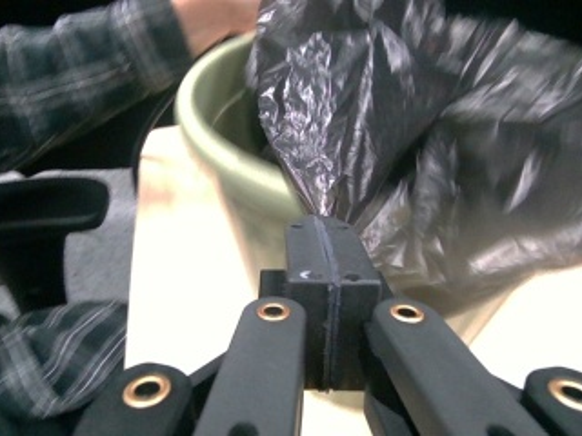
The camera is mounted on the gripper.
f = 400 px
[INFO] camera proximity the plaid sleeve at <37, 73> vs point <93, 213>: The plaid sleeve at <37, 73>
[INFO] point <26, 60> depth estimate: 12.7 in
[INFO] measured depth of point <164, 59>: 13.2 in
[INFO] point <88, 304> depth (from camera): 16.0 in
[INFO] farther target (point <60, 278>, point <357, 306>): Point <60, 278>
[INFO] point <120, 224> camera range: 52.9 in
